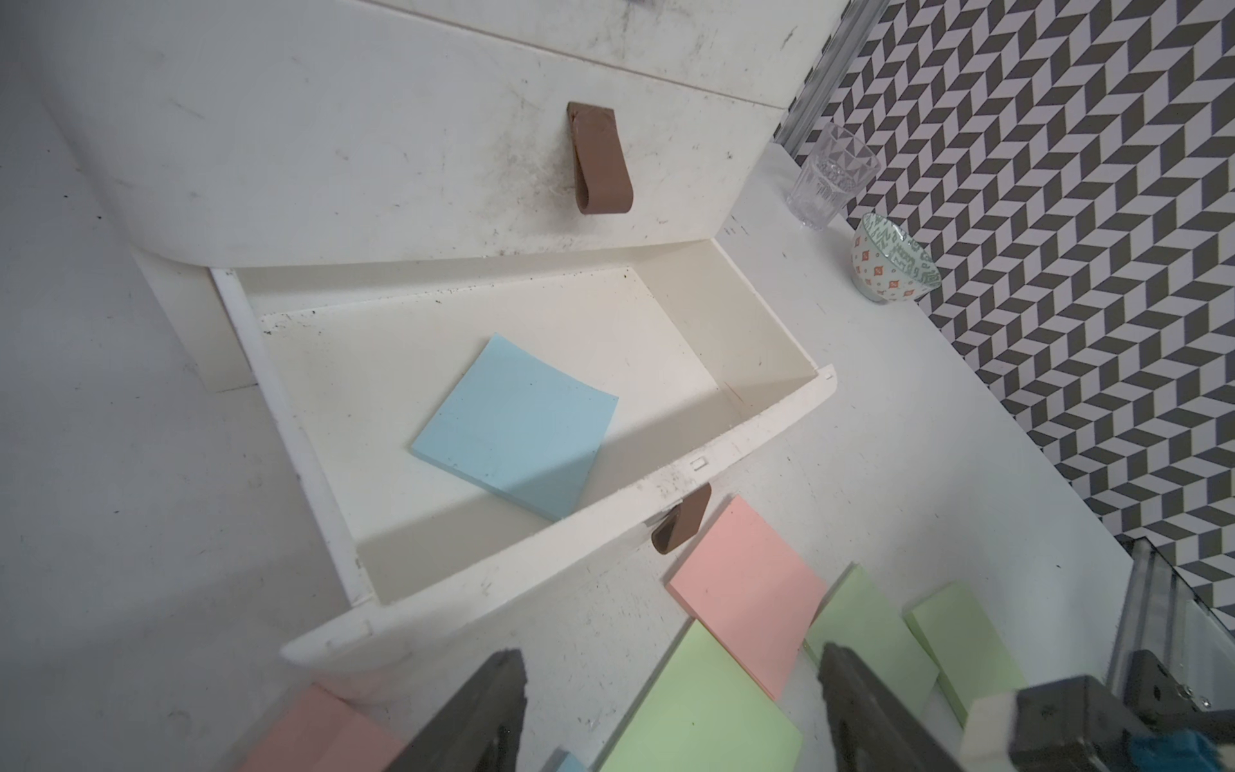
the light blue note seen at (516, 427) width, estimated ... 8 centimeters
